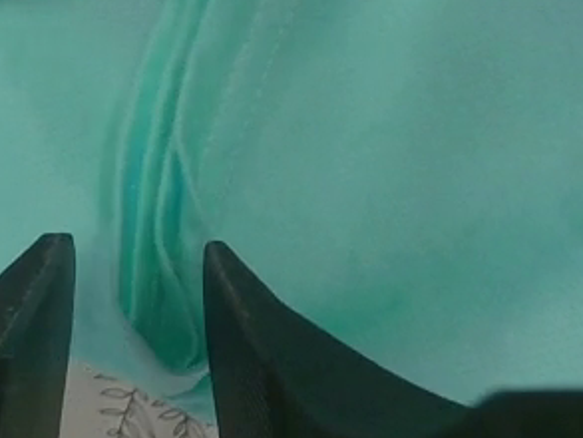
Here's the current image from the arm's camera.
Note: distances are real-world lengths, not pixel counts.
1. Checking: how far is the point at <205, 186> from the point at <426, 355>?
It's about 0.056 m.
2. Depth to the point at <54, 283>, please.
It's roughly 0.120 m from the lens.
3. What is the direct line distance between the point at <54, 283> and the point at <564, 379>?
The distance is about 0.105 m.
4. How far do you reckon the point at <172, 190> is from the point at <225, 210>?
Straight line: 0.012 m.
